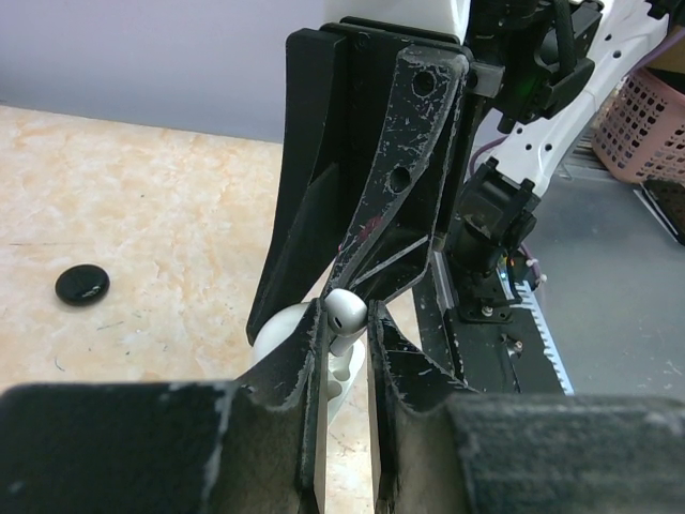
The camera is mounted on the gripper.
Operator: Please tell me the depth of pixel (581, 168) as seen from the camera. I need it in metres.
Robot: 0.809 metres
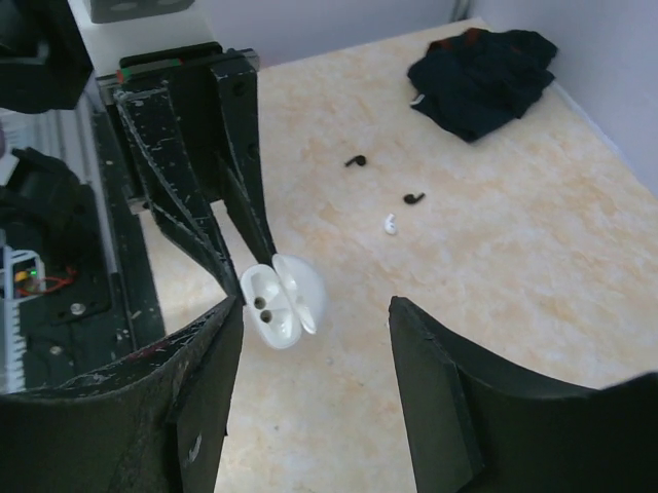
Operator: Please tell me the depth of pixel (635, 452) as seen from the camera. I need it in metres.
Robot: 0.039 metres
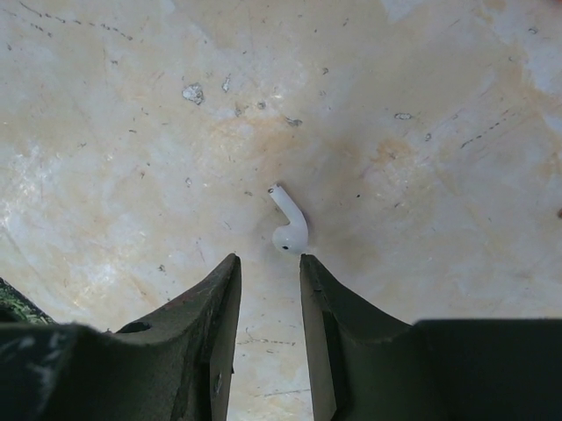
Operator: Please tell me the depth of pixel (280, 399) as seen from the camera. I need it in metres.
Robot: 0.203 metres
